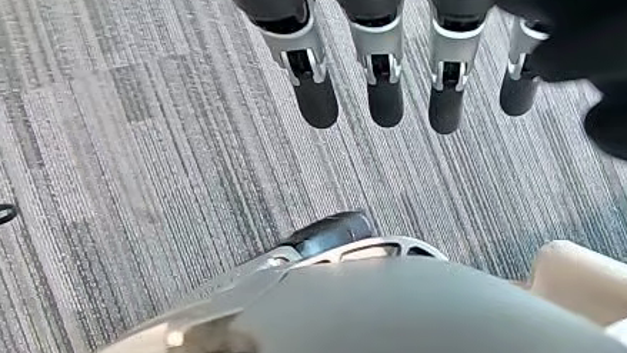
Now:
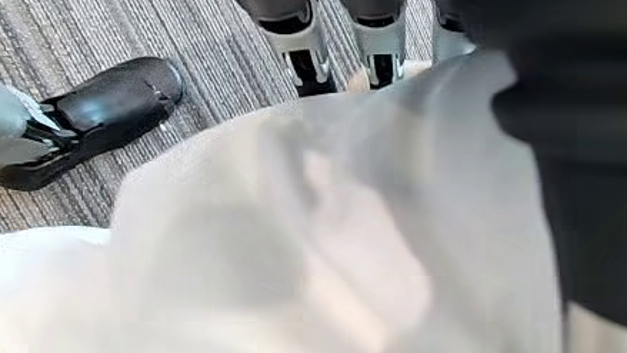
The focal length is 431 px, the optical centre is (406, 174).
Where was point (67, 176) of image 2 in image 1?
hidden
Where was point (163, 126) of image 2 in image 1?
hidden
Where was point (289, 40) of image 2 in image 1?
on the gripper
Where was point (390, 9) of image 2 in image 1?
on the gripper
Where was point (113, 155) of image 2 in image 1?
hidden
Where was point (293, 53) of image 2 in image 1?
on the gripper
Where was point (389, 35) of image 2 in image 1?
on the gripper
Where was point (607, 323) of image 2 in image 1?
on the gripper
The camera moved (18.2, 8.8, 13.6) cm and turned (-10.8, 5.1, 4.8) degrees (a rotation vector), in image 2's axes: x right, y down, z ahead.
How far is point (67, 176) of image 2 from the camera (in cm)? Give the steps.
In image 1: hidden, so can't triangulate
Estimated depth: about 49.1 cm
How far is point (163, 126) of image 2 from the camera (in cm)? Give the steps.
In image 1: hidden, so can't triangulate
Estimated depth: about 51.2 cm
